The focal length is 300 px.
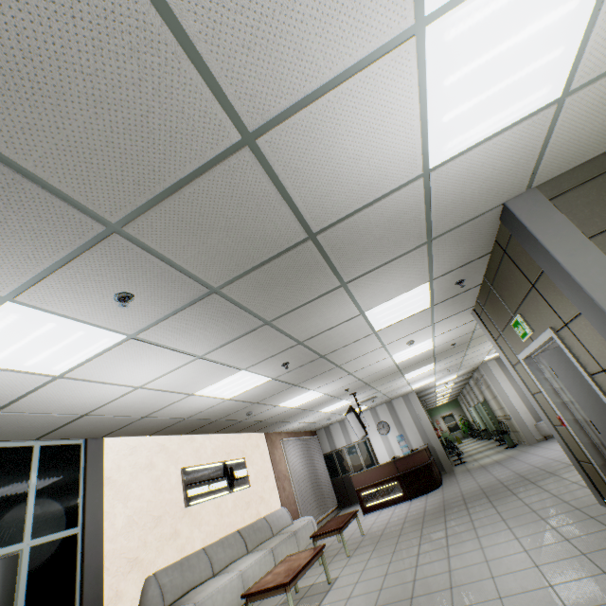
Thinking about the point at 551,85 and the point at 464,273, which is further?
the point at 464,273

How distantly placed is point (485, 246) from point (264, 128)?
3.18m

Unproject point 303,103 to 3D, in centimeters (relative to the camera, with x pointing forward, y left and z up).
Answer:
(163, 0, 107)

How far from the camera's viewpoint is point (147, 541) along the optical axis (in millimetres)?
5207

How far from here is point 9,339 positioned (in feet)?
8.02

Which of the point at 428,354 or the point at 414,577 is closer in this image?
the point at 414,577

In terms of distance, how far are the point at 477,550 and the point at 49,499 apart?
6.19 m

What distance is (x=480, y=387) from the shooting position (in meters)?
15.3

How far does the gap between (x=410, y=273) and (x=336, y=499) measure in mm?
12590

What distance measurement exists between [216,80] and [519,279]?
369cm

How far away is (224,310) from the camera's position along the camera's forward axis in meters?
3.07

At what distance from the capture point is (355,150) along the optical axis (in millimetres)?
1958

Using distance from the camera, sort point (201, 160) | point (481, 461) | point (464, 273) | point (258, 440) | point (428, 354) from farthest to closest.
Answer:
point (481, 461) → point (258, 440) → point (428, 354) → point (464, 273) → point (201, 160)

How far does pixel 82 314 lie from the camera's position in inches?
97.2

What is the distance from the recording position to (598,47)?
1.88 m

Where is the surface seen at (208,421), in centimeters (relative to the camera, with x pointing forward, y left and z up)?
(669, 208, -262)

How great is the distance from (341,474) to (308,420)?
12.9ft

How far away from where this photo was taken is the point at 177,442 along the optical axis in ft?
22.2

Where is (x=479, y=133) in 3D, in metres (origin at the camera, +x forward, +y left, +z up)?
(2.16, -1.26, 1.21)

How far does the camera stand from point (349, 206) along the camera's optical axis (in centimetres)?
238

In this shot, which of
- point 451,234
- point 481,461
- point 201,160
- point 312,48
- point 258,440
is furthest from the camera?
point 481,461

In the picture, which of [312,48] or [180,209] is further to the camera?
[180,209]

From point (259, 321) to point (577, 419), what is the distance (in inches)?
173
